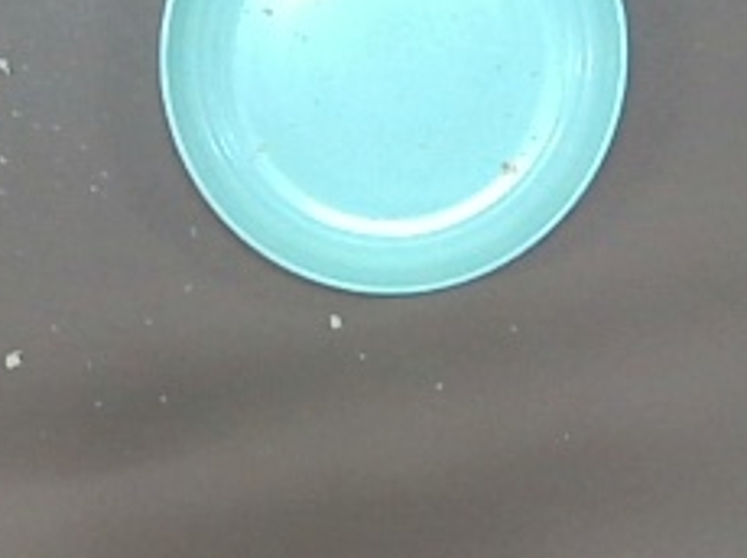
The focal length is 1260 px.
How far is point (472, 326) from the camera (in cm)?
58.5
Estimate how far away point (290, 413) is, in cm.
59.5
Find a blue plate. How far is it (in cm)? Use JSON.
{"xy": [397, 11], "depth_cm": 54.5}
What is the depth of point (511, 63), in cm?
55.0
